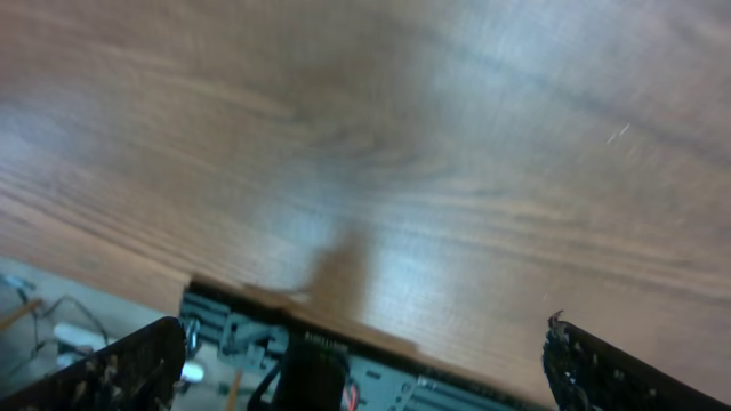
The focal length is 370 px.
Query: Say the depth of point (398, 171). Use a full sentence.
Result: Along the camera's viewing axis, point (398, 171) is 31.9 cm out.
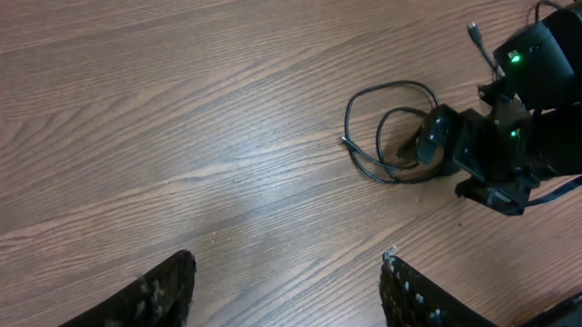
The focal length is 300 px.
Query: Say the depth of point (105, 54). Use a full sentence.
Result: Along the camera's viewing axis, point (105, 54) is 38.1 cm out.
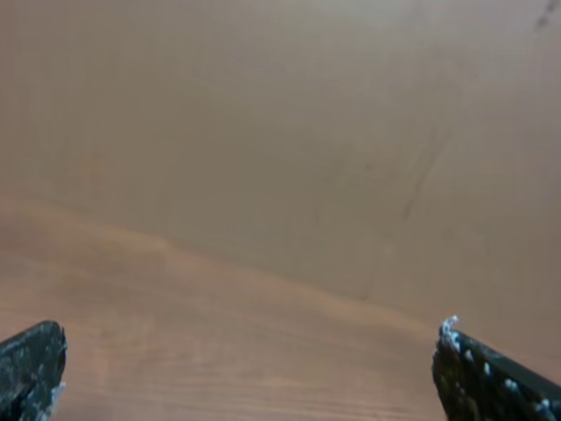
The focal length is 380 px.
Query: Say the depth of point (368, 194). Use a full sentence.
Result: Along the camera's viewing axis, point (368, 194) is 65.8 cm out.
